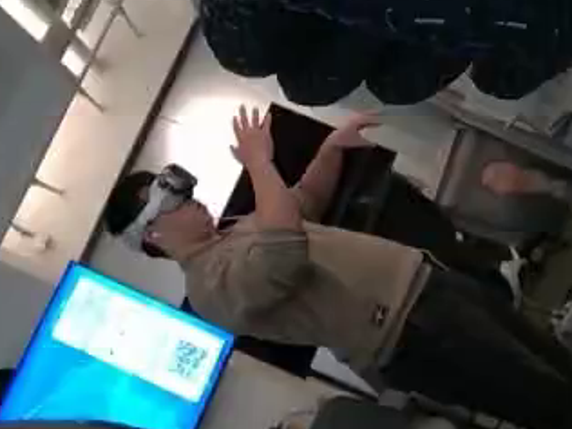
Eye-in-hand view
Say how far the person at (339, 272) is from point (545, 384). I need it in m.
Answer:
0.46
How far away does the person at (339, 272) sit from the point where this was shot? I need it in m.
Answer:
1.38
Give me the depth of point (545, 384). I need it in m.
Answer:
1.42
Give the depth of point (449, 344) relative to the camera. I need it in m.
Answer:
1.40
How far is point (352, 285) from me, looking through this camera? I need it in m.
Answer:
1.37
